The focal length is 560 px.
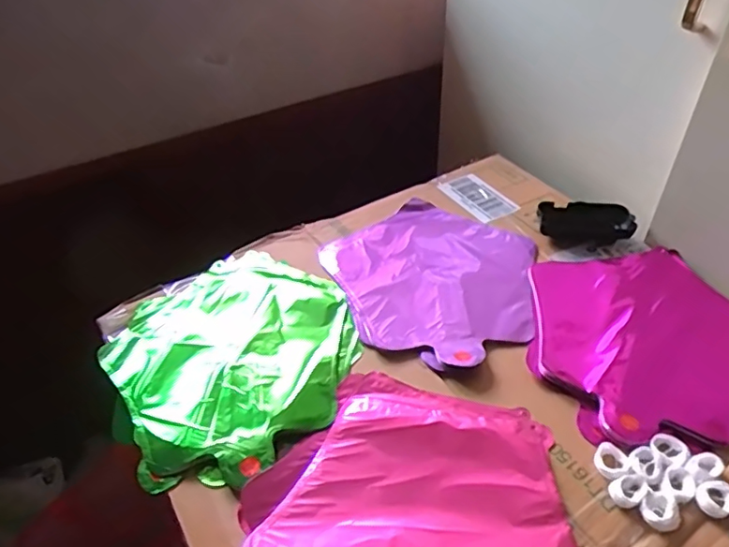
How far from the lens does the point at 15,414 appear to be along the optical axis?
1150 mm

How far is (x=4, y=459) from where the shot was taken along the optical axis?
3.985ft

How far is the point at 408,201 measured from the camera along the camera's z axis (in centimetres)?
73.0

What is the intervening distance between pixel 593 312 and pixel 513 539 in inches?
10.19

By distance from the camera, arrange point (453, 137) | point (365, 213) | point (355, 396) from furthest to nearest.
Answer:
point (453, 137), point (365, 213), point (355, 396)

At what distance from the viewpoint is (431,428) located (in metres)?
0.483

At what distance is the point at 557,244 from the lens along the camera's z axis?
67.5 cm

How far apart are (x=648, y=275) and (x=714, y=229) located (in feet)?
0.274

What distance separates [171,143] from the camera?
102.0cm

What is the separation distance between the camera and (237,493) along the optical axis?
1.497 ft

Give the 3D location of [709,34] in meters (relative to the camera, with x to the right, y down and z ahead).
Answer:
(0.346, -0.240, 0.563)

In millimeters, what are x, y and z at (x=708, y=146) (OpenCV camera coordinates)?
(355, -131, 578)

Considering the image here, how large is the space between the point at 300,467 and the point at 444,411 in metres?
0.134

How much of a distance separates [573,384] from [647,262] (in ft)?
0.731

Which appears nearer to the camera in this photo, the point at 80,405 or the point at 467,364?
the point at 467,364

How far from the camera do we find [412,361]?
1.782 feet

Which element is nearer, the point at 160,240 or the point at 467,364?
the point at 467,364

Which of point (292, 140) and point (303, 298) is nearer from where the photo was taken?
point (303, 298)

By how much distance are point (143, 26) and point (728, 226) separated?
0.782m

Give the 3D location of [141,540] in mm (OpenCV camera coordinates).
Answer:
(-331, 398, 835)

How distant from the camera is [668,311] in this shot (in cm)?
58.0

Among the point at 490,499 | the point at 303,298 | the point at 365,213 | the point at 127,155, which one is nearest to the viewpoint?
the point at 490,499

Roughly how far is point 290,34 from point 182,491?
906mm
